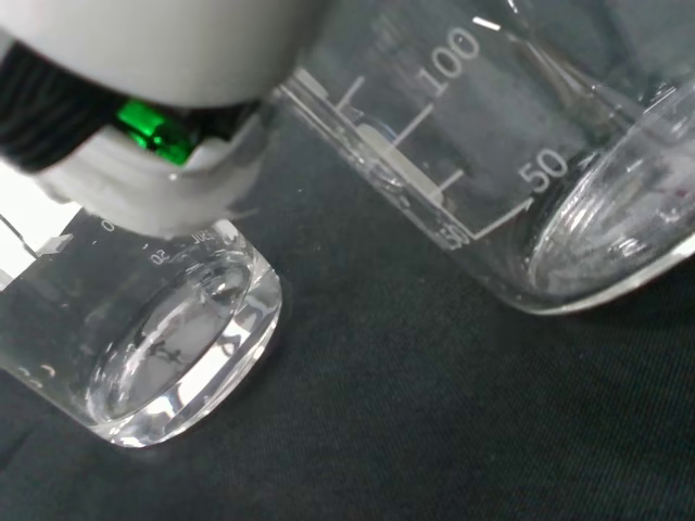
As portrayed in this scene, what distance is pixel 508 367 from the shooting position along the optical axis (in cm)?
11.6

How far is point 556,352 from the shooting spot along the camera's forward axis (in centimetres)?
11.3

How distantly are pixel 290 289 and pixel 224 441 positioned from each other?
51 millimetres

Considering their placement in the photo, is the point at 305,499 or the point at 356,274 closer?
the point at 305,499

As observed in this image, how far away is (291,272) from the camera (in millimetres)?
195

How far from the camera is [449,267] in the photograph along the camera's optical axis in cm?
15.0

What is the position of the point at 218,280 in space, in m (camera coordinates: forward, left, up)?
(0.173, 0.034, -0.005)

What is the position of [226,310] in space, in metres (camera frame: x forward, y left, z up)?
(0.169, 0.032, -0.013)

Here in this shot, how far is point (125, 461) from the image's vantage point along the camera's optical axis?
170mm

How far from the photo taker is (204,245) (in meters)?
0.171

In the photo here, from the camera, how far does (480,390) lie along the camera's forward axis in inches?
4.58

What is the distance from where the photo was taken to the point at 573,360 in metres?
0.109

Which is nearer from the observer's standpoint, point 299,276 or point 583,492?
point 583,492

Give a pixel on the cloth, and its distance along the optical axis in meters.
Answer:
(391, 434), 0.121 meters

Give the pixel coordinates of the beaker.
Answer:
(510, 141)

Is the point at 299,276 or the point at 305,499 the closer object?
the point at 305,499

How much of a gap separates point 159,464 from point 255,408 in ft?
0.095

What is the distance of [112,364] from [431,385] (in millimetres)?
82
